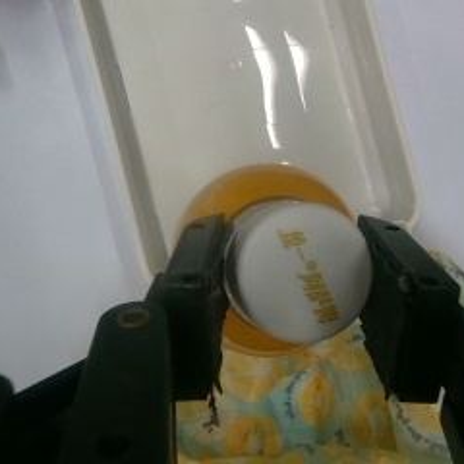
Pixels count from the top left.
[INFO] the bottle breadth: 3.2 centimetres
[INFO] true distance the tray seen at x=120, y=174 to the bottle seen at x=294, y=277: 21.9 centimetres
